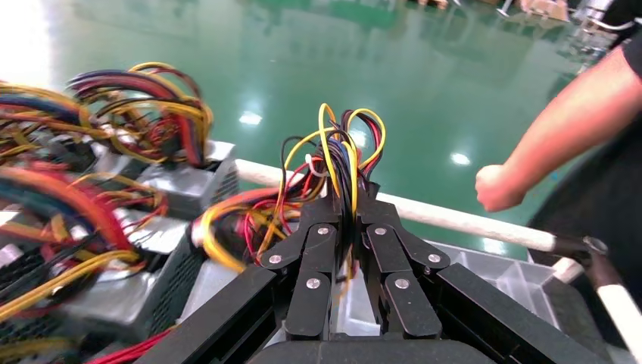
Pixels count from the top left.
Is the spot at (210, 26) or the spot at (82, 208) the nearer one?
Answer:
spot at (82, 208)
Estimate how far from the lens the spot at (182, 192) is. (Unit: cm)
Answer:
29
Is the spot at (254, 151) at a shallower depth than the spot at (410, 120)? Yes or no?
Answer:
yes
Please verify whether the lens is less than 200 cm from the spot at (254, 42). Yes or no?
Answer:
no
Depth estimate for the spot at (407, 145), please. (Unit: cm)
Answer:
237
